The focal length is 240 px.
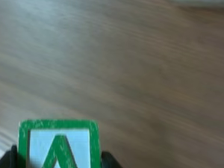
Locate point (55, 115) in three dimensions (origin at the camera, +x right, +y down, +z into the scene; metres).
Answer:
(-0.039, 0.022, 0.166)

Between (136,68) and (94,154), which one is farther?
(136,68)

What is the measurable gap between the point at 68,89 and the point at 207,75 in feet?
0.277

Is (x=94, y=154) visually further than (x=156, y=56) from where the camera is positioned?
No

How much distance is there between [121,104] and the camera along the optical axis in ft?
0.524

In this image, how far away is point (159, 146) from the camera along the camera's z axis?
0.158 m

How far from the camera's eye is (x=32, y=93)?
168 millimetres

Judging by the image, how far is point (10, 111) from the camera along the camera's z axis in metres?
0.171

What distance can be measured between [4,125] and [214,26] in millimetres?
153

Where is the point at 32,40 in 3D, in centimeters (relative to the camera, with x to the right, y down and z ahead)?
(-5.7, -3.1, 16.6)

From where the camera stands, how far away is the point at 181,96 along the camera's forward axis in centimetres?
15.5

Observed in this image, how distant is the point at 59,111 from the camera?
0.166 m

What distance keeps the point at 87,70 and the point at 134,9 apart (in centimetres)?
4.8

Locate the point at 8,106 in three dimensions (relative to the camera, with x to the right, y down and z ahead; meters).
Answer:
(-0.077, 0.017, 0.171)

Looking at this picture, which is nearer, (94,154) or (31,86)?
(94,154)

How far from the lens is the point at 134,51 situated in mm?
157

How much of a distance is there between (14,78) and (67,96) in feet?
0.142

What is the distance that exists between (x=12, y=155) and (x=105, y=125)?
0.086m

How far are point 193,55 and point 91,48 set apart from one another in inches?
2.39

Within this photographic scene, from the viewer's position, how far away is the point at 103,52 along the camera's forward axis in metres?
0.160

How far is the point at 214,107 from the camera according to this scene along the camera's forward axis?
153 millimetres
